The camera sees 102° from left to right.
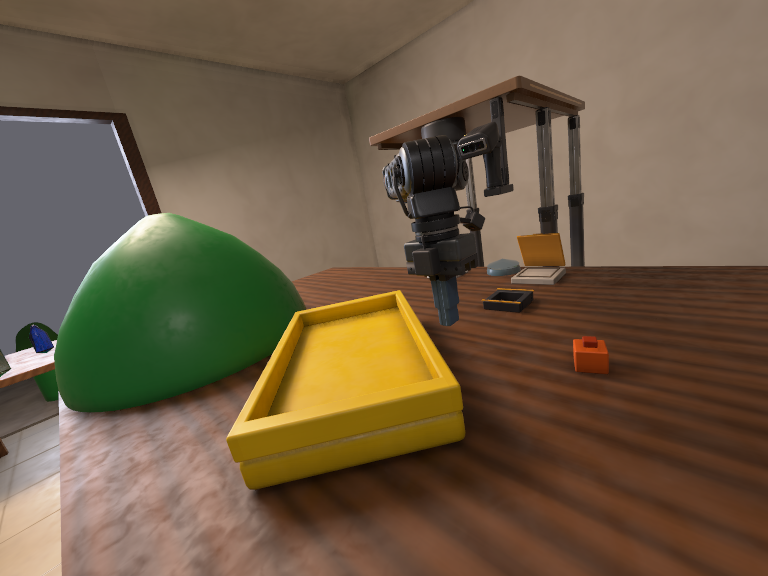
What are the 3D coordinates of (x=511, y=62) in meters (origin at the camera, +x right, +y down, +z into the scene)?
(1.198, -2.119, 2.937)

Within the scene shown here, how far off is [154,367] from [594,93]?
3.475 metres

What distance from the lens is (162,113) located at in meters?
2.873

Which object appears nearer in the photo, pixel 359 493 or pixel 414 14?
pixel 359 493

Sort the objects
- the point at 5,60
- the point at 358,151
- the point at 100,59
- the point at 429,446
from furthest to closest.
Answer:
the point at 358,151, the point at 100,59, the point at 5,60, the point at 429,446

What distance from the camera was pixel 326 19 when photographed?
2.837 meters

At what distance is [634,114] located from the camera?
249.0cm

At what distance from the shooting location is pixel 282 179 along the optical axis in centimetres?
375.0

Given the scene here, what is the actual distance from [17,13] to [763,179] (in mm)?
5236

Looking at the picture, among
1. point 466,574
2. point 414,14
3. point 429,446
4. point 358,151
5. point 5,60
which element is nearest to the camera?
point 466,574

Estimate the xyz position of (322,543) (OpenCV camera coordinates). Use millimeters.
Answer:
(-64, 268, 327)

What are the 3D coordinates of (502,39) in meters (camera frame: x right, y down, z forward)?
(1.110, -2.328, 2.928)

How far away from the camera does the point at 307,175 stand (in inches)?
157.24

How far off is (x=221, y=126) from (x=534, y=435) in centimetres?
387.7

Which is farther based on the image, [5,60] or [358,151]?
[358,151]

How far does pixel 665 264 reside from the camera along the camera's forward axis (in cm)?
264.9

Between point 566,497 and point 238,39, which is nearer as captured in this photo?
point 566,497

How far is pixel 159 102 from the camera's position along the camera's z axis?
2.854m

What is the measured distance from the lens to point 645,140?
2.494 meters

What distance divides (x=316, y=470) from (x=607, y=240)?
10.930ft

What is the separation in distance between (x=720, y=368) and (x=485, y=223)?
331.3 cm

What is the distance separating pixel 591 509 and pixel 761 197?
3.200 m

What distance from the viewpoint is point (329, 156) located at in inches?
166.35
